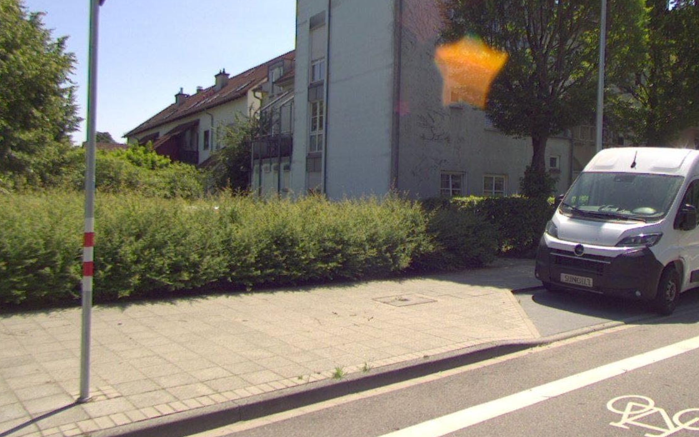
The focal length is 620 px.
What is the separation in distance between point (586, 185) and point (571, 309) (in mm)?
2555

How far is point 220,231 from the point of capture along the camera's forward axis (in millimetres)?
9310

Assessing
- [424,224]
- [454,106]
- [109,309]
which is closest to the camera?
[109,309]

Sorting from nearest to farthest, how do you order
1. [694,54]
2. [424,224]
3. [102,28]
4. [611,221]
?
[102,28] → [611,221] → [424,224] → [694,54]

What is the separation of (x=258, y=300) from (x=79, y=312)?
82.9 inches

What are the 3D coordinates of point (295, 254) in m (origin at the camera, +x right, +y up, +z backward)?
(-0.82, -0.52, -9.47)

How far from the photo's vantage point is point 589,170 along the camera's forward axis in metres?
10.4

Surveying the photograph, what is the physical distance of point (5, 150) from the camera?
18350 mm

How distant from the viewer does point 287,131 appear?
32642 millimetres

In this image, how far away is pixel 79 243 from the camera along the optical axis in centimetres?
791

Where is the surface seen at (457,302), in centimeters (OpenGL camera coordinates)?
(150, -111, -853)

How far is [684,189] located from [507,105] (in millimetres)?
6764

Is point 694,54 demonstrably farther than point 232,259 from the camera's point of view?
Yes

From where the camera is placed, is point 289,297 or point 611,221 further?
point 611,221

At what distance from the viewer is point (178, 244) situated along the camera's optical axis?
28.0ft

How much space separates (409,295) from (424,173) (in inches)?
475

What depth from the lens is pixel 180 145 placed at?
51.2m

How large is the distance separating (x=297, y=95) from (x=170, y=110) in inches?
1521

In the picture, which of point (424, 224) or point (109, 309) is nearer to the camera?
point (109, 309)

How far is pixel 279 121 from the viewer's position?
3370 centimetres

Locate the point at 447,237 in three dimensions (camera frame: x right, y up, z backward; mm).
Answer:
(1874, -338, -11719)

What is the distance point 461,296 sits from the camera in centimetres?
898

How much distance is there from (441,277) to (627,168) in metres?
3.50
